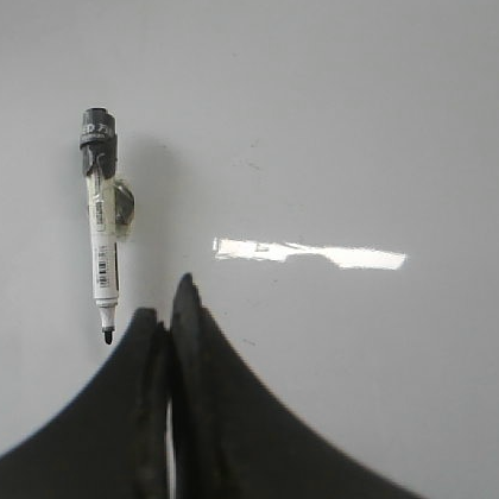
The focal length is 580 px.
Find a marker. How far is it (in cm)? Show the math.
Pixel: (98, 132)
Opposite edges: (98, 108), (101, 324)
Apparent span = sqrt((101 - 98)**2 + (324 - 108)**2) = 216 px
Real span ~ 12.8 cm
Distance from the camera = focal length * real span / apparent span = 580 * 12.8 / 216 = 34.4 cm
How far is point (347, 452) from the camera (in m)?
0.340
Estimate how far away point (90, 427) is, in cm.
7.3
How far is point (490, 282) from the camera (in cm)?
35.2
